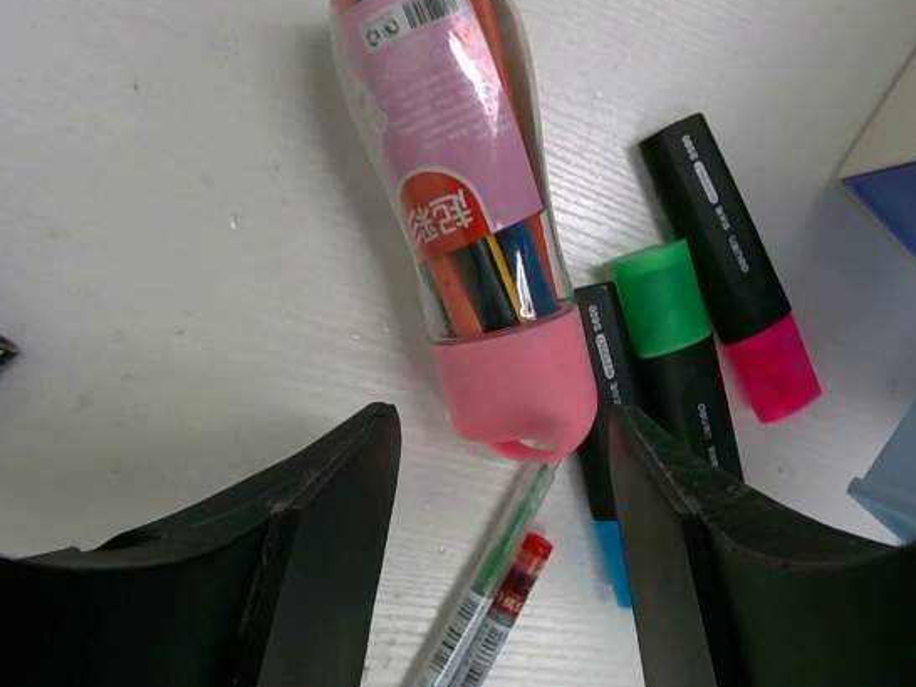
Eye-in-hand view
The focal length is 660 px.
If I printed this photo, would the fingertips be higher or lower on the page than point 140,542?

In the photo, the fingertips appear higher than point 140,542.

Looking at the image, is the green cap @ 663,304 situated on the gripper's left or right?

Confirmed: right.

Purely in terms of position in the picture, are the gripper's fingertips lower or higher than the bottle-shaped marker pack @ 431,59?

The gripper's fingertips are lower in the picture.

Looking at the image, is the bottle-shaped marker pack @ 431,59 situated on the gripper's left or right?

Confirmed: left.

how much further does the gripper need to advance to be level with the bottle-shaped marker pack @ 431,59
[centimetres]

About 6.6 cm, forward only.

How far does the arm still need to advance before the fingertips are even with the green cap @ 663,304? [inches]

Something like 2.3 in.

